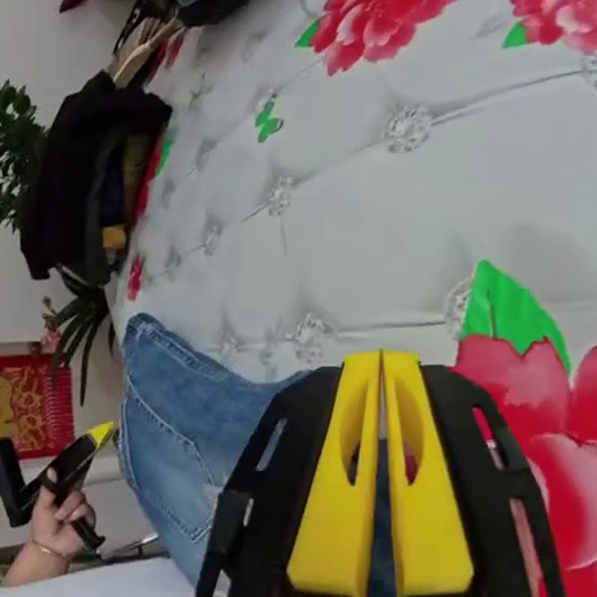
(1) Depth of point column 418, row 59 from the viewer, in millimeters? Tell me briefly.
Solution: 207 mm or so.
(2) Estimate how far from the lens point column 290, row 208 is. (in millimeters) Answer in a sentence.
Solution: It's 288 mm away.
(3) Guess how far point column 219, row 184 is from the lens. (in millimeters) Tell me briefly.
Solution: Roughly 401 mm.
